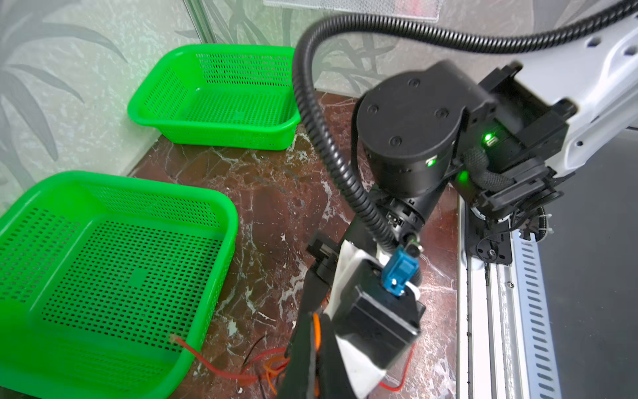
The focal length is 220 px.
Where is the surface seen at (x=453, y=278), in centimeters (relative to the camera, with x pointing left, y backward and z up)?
(-23.0, -37.8, -12.7)

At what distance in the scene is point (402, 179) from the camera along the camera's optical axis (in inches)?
5.56

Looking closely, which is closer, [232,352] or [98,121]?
[232,352]

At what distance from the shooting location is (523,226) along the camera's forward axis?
0.412m

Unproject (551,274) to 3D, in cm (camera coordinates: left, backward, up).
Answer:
(-39.0, -37.4, -11.9)

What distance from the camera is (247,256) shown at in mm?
408

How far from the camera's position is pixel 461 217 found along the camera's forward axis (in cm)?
42.9

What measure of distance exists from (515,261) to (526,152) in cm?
32.0

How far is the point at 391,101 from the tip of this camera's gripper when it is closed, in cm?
12.2

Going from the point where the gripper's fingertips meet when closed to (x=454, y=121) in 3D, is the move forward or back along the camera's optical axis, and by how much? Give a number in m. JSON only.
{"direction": "forward", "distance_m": 0.026}

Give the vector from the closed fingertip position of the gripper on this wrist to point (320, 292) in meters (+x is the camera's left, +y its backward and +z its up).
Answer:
(-0.003, -0.081, -0.018)

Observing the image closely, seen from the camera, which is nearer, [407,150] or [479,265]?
[407,150]

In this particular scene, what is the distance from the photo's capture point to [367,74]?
0.624 meters

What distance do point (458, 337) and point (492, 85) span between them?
1.090ft

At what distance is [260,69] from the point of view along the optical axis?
58.5cm

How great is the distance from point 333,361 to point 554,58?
0.750ft

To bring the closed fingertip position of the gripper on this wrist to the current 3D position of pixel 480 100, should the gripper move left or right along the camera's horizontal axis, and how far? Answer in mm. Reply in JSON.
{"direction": "right", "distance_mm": 88}

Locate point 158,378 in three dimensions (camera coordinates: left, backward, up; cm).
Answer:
(20.5, -28.6, -21.5)

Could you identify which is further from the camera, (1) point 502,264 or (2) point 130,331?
(1) point 502,264

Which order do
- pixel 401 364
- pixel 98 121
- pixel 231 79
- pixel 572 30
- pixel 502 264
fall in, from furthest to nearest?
pixel 231 79, pixel 98 121, pixel 502 264, pixel 401 364, pixel 572 30

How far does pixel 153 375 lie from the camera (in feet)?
0.962

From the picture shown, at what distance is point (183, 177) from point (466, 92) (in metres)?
0.532

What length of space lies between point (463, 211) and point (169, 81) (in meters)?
0.718

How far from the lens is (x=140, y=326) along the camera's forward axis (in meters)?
0.356

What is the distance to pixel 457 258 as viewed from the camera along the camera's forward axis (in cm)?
39.4

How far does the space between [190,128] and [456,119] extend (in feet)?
1.522

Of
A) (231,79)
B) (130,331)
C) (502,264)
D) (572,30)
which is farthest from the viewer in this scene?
(231,79)
